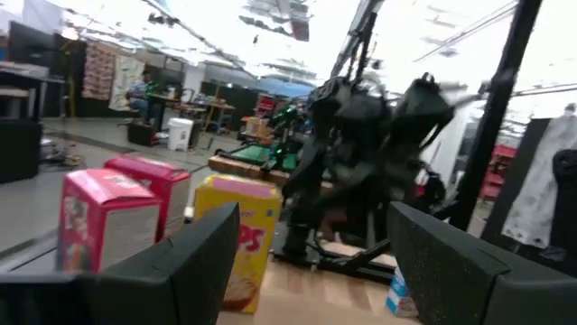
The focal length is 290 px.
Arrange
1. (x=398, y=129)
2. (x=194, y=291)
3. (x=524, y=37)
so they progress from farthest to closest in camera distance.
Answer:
(x=524, y=37)
(x=398, y=129)
(x=194, y=291)

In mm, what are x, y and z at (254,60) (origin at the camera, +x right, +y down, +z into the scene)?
(-615, -1838, 5260)

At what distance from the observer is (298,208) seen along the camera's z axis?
701 millimetres

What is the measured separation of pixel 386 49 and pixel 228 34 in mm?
2745

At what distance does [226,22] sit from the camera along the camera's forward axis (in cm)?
518.2

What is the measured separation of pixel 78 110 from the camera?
5103mm

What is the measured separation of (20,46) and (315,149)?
16.502 feet

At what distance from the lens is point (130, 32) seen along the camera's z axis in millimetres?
5211

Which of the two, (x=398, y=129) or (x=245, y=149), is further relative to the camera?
(x=245, y=149)

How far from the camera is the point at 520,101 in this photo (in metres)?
3.88

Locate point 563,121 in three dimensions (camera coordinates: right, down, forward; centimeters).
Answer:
(266.3, -39.7, 278.1)

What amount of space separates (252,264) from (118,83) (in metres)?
6.04

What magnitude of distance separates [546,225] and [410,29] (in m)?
2.94

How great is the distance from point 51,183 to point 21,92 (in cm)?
106.4

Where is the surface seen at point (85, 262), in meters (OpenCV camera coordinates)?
(-0.145, 0.071, 0.207)

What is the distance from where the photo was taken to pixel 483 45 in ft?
12.41

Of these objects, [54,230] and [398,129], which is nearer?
[398,129]

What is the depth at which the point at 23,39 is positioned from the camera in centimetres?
376.0

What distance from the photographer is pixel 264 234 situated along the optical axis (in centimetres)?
28.0

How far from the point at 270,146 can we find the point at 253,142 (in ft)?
0.50

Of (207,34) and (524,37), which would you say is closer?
(524,37)

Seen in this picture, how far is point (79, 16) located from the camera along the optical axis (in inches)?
180.59

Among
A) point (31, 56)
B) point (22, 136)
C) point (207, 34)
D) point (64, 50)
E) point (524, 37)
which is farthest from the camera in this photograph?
point (207, 34)
